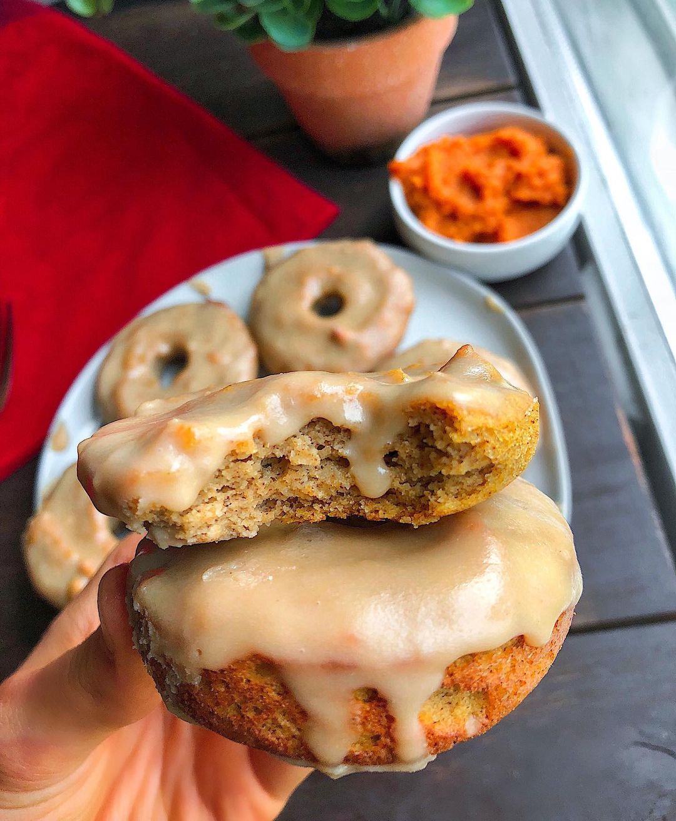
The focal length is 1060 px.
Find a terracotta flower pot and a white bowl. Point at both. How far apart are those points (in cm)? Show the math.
Terracotta flower pot: at (360, 84), depth: about 53.2 cm
White bowl: at (491, 251), depth: about 51.8 cm
Offset in the image plane: about 10.6 cm
Depth offset = 53.2 - 51.8 = 1.4 cm
Total distance = sqrt(offset in the image plane^2 + depth offset^2) = sqrt(10.6^2 + 1.4^2) = 10.7 cm
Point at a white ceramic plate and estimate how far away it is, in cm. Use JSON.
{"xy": [429, 320], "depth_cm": 53.8}
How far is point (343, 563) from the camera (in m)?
0.34
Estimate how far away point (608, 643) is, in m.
0.46
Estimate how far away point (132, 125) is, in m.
0.61
